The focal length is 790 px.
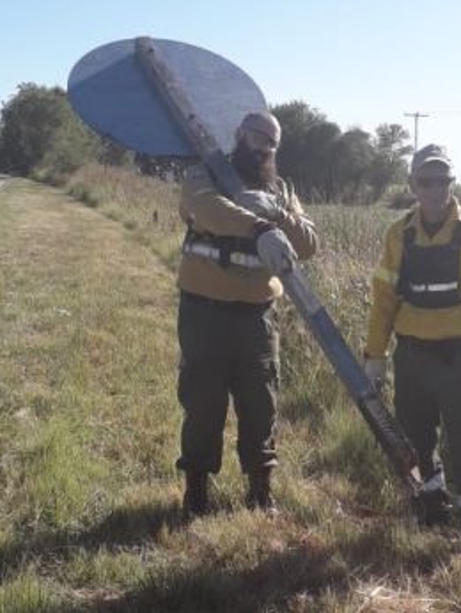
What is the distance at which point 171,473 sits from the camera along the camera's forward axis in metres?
4.50

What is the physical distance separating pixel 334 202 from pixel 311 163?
25.4 meters

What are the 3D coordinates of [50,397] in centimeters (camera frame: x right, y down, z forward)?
(-126, 65, 569)

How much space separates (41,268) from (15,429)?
6.99 metres

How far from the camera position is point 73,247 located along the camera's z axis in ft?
47.0

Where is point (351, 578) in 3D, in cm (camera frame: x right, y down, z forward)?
(52, 117, 331)

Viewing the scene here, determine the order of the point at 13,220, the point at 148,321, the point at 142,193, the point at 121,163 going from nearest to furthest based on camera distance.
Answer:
the point at 148,321
the point at 13,220
the point at 142,193
the point at 121,163

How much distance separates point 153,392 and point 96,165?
34.4 meters

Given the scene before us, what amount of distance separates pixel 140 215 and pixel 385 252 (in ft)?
54.6

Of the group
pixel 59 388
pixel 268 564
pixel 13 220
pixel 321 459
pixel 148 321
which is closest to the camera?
pixel 268 564

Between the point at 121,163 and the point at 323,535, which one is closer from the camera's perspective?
the point at 323,535

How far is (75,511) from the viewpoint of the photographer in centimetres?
391

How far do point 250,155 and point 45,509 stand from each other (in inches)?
79.1

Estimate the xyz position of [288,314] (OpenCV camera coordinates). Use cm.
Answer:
(59, 9, 795)

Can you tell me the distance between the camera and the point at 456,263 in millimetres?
3798

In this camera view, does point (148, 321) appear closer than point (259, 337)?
No

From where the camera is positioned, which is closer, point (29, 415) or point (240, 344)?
point (240, 344)

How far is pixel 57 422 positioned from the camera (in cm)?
504

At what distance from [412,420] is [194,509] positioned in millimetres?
1234

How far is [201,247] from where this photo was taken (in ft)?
12.6

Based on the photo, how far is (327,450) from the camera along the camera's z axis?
495 centimetres

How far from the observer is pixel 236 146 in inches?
158

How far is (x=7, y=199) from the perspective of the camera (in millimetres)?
28253
